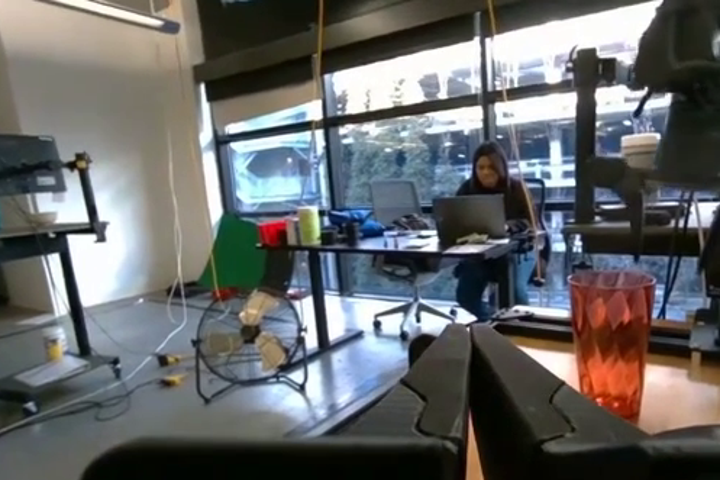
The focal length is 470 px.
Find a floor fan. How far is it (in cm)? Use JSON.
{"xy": [249, 342], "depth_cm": 275.2}
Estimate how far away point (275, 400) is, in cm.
256.3
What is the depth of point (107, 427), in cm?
239.0
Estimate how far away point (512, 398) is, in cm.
7.0
